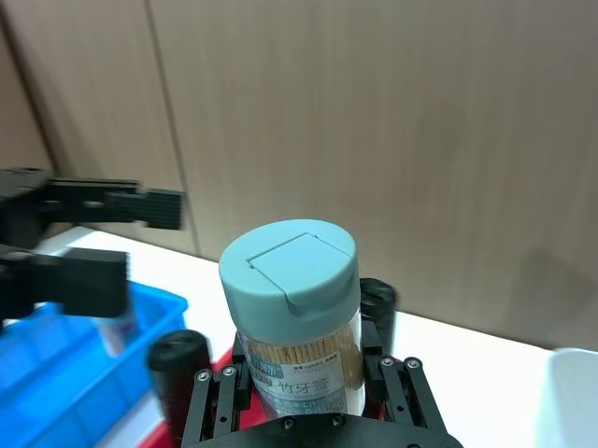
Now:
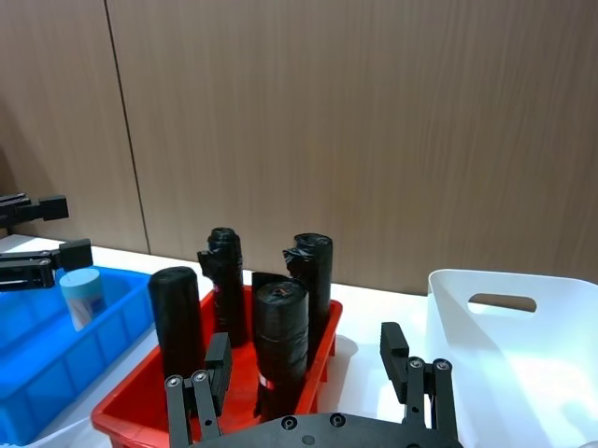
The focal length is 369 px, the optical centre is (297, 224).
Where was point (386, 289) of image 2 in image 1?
[468, 327]
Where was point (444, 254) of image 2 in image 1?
[555, 295]
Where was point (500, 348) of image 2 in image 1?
out of view
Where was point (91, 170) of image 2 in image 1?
[139, 165]
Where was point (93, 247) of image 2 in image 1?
[145, 244]
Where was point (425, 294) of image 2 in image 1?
[522, 340]
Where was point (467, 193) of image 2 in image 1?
out of view
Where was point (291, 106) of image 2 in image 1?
[355, 96]
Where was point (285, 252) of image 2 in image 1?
hidden
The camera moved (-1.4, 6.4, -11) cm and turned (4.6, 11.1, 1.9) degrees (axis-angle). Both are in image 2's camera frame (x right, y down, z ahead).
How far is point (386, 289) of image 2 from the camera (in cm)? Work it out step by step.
Match in image 1: (468, 327)
Lens distortion: small
Corrected for the turn = (468, 327) rotated by (-4.6, -11.1, -1.9) degrees = (394, 347)
Parallax in y = 347 - 289 = 58 px
Pixels from centre = 347 - 224 = 123 px
Depth = (focal length * move down - pixels from centre * move ahead) / parallax = (369 * 6.4 - 123 * (-11)) / 58 = (2361.6 - (-1353)) / 58 = 3714.6 / 58 = 64.0 cm
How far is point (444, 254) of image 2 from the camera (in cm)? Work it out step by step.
Match in image 1: (555, 295)
Lens distortion: small
Corrected for the turn = (555, 295) rotated by (-4.6, -11.1, -1.9) degrees = (466, 310)
Parallax in y = 310 - 254 = 56 px
Pixels from centre = 310 - 224 = 86 px
Depth = (focal length * move down - pixels from centre * move ahead) / parallax = (369 * 6.4 - 86 * (-11)) / 56 = (2361.6 - (-946)) / 56 = 3307.6 / 56 = 59.1 cm
